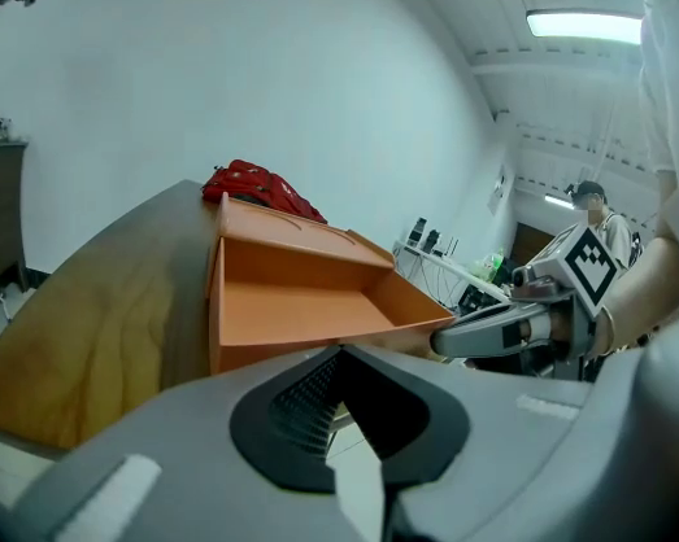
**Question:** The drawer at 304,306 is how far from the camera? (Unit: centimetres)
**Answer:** 22.1 centimetres.

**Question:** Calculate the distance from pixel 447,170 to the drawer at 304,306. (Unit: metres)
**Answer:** Best guess: 1.907 metres.

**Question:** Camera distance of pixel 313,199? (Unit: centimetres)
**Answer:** That's 104.6 centimetres.

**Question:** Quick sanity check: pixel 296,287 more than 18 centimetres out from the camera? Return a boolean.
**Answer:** true

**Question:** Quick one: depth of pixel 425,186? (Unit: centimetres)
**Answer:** Somewhere near 146.6 centimetres.

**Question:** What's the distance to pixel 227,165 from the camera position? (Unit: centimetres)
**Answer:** I'd estimate 73.8 centimetres.

